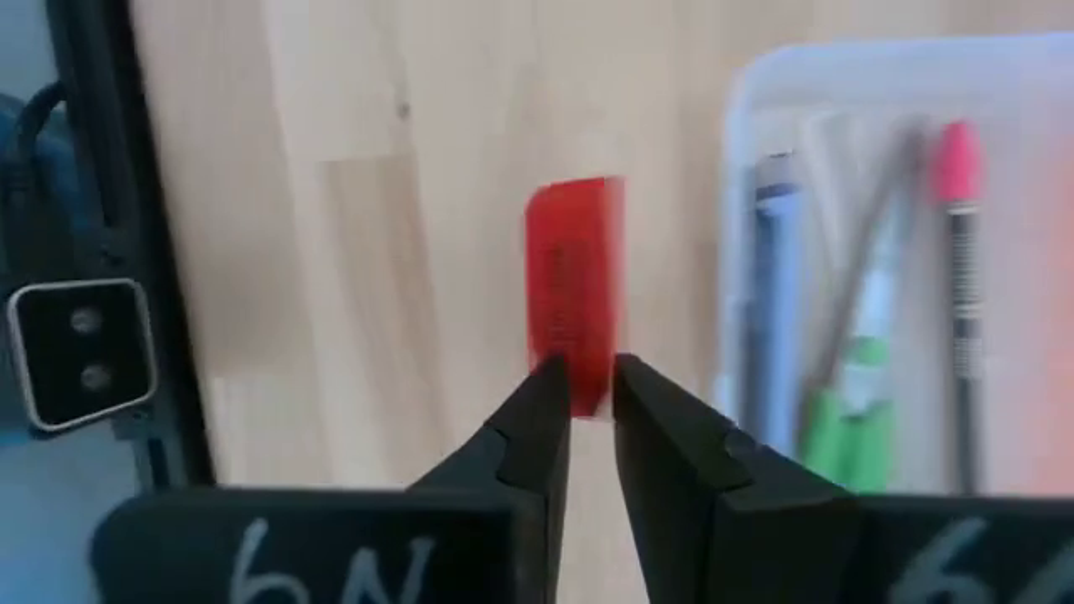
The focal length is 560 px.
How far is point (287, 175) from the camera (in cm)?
19.7
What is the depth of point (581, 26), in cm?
18.7
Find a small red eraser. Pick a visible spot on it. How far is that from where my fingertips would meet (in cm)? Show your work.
Where the fingertips would meet: pixel (588, 398), depth ≈ 10.9 cm
Small red eraser: pixel (573, 275), depth ≈ 10.8 cm
Ahead = object depth − fingertip depth = 10.8 − 10.9 = -0.1 cm
Right of the fingertips ≈ -0.3 cm
Down from the fingertips ≈ -2.4 cm
Total distance = √(ahead² + right² + down²) = √((-0.1)² + (-0.3)² + (-2.4)²) = 2.4 cm
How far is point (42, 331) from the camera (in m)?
0.158
